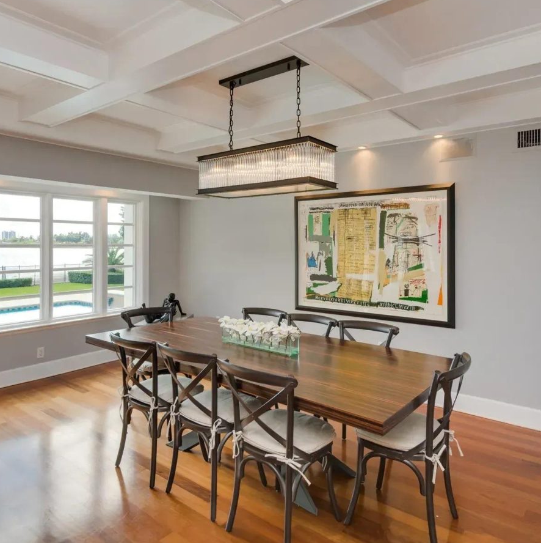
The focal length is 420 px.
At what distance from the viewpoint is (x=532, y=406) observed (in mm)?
3589

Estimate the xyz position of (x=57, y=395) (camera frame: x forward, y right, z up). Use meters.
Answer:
(4.30, -2.19, -1.27)

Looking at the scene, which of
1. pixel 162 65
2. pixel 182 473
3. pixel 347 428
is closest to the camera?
pixel 162 65

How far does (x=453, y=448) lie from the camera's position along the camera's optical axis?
3.32m

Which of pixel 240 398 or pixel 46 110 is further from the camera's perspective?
pixel 46 110

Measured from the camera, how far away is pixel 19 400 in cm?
416

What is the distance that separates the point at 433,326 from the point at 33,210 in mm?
4629

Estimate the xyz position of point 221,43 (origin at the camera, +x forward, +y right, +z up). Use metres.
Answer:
(2.10, -0.25, 1.17)

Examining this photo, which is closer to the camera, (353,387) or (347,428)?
(353,387)

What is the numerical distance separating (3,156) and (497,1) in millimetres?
3912

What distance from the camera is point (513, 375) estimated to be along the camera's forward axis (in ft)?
12.0

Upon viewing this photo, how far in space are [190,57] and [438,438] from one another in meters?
2.49

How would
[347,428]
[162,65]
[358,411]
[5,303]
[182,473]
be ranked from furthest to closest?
[5,303], [347,428], [182,473], [162,65], [358,411]

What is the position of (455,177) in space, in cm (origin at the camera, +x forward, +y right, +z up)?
(384, 171, 87)

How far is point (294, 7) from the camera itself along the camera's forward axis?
1.78 metres

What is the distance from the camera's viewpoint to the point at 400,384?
2.28m

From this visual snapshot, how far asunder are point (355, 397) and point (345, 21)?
6.31ft

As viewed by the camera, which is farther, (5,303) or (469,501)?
(5,303)

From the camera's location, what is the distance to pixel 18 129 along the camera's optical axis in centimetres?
358

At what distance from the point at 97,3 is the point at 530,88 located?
121 inches

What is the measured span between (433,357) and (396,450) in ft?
2.70

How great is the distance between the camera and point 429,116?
348cm

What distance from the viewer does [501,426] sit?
143 inches
